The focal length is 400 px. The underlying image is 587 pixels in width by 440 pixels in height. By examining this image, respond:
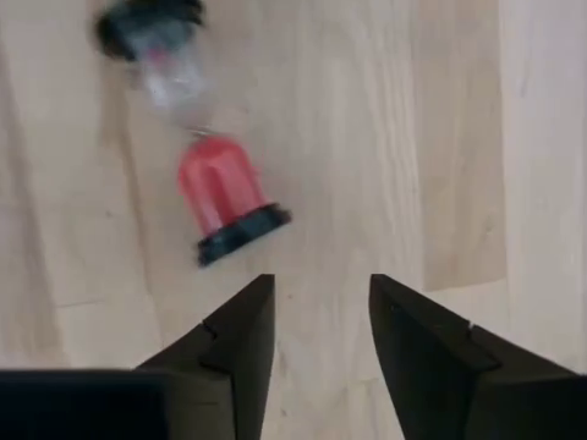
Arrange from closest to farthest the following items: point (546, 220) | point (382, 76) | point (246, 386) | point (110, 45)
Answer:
1. point (246, 386)
2. point (110, 45)
3. point (382, 76)
4. point (546, 220)

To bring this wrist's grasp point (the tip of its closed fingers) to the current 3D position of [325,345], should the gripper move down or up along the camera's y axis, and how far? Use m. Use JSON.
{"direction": "down", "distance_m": 0.045}

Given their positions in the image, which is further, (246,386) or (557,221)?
(557,221)

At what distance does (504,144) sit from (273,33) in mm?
129

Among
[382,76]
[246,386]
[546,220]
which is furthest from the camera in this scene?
[546,220]

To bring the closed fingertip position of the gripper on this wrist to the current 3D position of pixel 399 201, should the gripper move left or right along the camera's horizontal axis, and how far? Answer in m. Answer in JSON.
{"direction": "right", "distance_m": 0.045}

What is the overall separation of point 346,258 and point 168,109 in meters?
0.11

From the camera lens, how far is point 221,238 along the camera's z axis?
0.535 feet

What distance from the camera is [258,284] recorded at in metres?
0.10

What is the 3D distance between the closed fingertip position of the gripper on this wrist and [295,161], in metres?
0.09

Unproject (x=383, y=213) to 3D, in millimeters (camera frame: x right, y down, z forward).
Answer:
(45, -3, 199)

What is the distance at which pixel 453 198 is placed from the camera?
20.4cm

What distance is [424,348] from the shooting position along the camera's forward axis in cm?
7.3

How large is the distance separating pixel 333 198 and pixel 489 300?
104mm

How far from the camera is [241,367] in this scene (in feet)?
0.21

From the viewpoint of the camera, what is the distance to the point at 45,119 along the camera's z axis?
0.557 feet

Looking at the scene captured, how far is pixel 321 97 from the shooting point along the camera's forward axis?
0.19 meters

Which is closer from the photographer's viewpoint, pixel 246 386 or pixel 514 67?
pixel 246 386

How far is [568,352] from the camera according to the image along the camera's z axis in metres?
0.23

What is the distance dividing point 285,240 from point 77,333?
10.8 cm

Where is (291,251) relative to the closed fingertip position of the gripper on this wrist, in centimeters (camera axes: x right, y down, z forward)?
(-0.9, -0.4, 8.5)

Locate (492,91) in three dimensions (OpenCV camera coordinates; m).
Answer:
(0.100, -0.065, 0.200)

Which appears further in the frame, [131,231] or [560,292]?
[560,292]

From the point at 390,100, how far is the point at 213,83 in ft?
0.28

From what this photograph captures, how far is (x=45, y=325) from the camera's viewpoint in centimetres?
18.0

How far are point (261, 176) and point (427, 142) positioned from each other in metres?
0.08

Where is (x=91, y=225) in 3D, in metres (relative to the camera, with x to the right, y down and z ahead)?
(-0.093, 0.002, 0.178)
